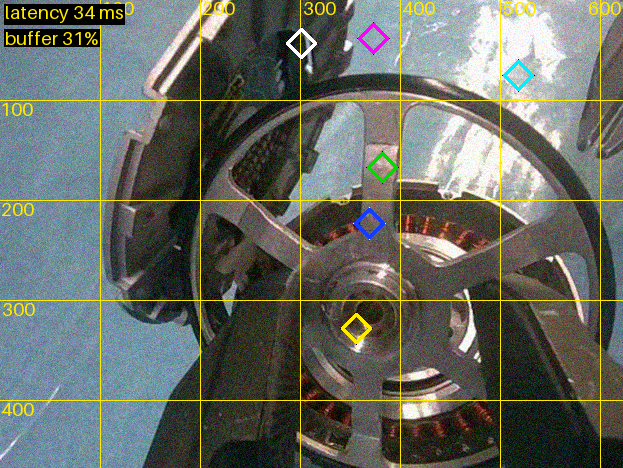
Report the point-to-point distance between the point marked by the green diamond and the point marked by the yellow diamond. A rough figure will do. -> 1 inch.
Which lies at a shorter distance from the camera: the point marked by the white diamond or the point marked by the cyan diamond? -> The point marked by the white diamond.
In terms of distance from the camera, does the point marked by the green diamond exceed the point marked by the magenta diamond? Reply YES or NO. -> NO.
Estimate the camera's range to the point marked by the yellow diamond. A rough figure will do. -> 4 inches.
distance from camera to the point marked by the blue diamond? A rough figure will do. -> 3 inches.
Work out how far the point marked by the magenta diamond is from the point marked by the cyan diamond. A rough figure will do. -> 4 inches.
